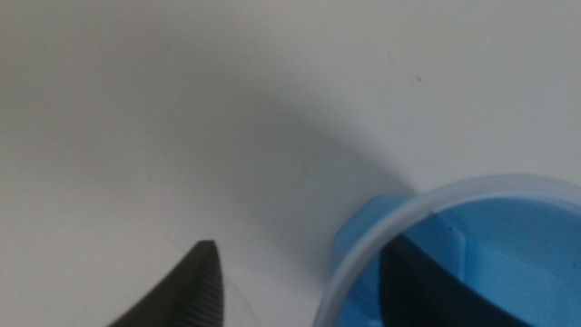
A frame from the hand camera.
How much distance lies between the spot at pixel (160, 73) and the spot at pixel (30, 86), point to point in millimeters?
About 44 mm
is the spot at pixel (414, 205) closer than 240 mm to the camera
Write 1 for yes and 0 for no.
1
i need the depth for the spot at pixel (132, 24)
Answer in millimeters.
About 144 mm
